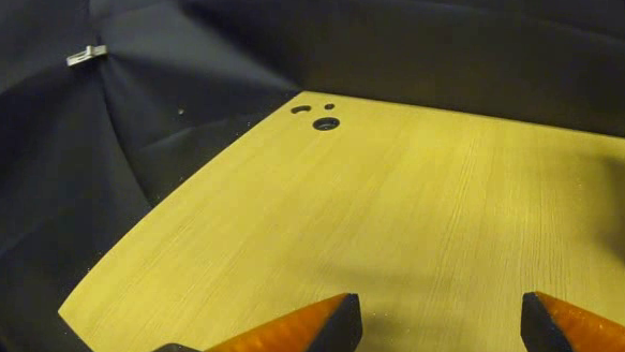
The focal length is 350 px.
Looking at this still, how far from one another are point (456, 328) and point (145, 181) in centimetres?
79.8

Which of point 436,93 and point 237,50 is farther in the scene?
point 237,50

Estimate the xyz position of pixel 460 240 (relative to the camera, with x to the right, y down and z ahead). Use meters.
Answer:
(0.178, 0.095, 0.391)

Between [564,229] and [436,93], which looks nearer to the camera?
[564,229]

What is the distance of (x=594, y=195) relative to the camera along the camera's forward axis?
0.390 m

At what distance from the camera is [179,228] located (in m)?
0.484

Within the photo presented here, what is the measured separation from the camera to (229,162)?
0.619m

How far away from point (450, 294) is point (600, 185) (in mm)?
342

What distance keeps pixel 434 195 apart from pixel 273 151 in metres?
0.304

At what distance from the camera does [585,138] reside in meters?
0.520

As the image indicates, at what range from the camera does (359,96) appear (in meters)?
0.714

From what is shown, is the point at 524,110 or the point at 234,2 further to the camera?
the point at 234,2

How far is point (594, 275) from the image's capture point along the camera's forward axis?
0.940 ft

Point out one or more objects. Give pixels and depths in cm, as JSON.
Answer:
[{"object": "wooden table", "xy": [414, 203], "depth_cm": 46.3}]

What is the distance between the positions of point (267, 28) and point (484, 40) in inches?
17.48

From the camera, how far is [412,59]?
1.900ft

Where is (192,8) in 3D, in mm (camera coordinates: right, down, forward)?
(-320, -418, 692)

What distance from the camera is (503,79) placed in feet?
1.678
